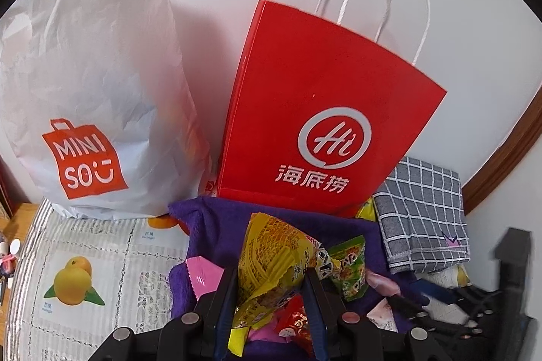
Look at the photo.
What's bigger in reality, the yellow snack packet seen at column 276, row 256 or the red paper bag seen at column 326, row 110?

the red paper bag

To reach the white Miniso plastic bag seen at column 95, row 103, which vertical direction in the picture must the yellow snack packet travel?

up

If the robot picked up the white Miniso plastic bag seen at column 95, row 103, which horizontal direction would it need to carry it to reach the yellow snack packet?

right

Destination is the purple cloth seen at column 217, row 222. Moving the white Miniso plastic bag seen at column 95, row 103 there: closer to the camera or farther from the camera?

farther

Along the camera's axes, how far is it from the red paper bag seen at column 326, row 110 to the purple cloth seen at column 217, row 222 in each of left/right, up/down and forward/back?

left: 12.1 cm, down: 11.2 cm and forward: 8.5 cm

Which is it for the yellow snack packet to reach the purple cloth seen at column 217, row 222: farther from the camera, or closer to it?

farther

